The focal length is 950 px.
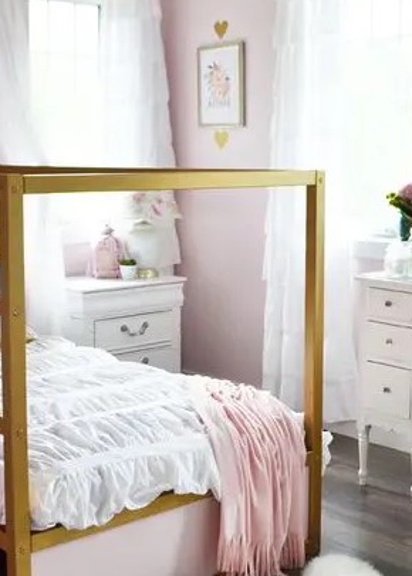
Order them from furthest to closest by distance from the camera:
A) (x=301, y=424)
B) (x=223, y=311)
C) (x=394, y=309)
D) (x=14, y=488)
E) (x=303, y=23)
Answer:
(x=223, y=311)
(x=303, y=23)
(x=394, y=309)
(x=301, y=424)
(x=14, y=488)

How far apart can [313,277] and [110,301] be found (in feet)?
6.01

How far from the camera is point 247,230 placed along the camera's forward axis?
5204mm

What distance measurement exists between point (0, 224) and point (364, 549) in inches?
72.1

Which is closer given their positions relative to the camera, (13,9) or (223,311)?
(13,9)

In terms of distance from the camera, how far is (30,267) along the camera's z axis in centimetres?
445

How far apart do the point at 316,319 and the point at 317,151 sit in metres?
1.56

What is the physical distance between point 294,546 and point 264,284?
81.7 inches

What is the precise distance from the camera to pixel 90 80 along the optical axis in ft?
17.2

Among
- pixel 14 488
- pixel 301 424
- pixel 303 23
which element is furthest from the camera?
pixel 303 23

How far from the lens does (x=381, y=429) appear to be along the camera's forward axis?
4.40m

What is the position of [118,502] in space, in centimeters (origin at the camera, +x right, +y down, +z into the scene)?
(-25, 61, 273)

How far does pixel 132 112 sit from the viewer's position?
5.25 m

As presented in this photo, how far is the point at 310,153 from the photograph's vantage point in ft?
15.2

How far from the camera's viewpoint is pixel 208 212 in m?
5.43

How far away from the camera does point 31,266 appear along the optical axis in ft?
14.6

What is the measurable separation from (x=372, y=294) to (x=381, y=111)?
1.07 m

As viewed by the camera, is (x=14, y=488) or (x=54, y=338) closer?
(x=14, y=488)

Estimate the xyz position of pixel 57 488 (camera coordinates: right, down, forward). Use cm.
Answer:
(-40, 55, 261)

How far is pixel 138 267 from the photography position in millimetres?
5216

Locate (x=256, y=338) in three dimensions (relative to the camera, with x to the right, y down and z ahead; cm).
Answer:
(27, 27, 522)

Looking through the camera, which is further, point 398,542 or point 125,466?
point 398,542

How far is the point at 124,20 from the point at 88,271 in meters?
1.40
